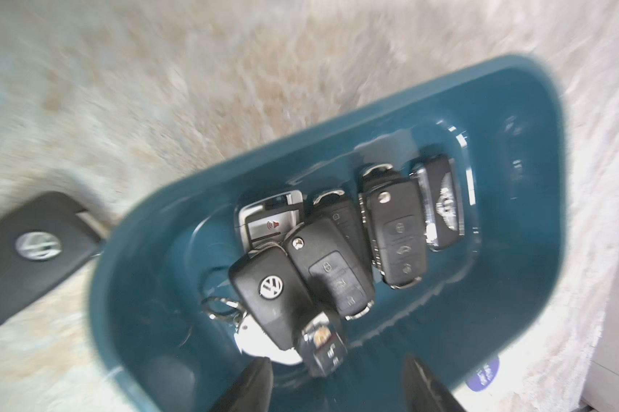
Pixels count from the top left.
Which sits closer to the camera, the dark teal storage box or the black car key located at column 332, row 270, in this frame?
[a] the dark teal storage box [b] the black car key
[b]

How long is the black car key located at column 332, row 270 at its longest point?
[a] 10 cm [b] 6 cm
[b]

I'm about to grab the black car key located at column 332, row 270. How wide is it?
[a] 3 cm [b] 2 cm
[a]

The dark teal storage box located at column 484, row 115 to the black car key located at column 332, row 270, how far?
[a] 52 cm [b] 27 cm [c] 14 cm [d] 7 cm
[c]

